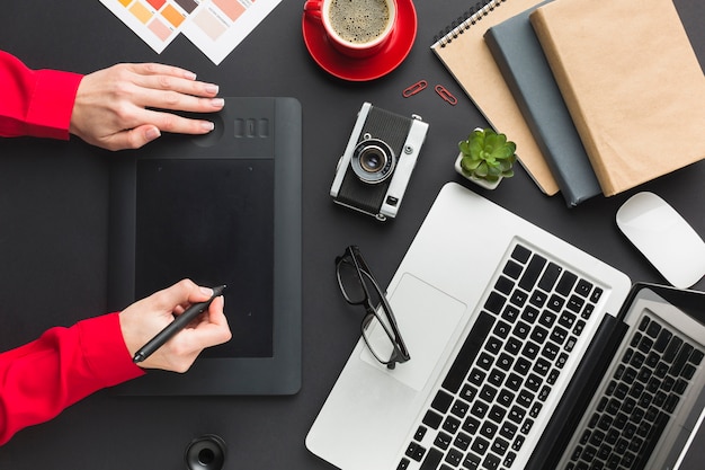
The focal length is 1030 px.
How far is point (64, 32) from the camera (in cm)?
116.6
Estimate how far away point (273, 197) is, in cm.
113.3
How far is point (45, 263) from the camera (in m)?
1.152
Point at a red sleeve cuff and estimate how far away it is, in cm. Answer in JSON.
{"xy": [107, 351], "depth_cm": 108.1}
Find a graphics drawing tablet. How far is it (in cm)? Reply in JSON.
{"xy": [219, 242], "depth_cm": 112.9}
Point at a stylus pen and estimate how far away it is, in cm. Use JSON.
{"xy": [176, 326], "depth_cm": 106.0}
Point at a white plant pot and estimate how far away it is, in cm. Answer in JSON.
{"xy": [473, 178], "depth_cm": 112.2}
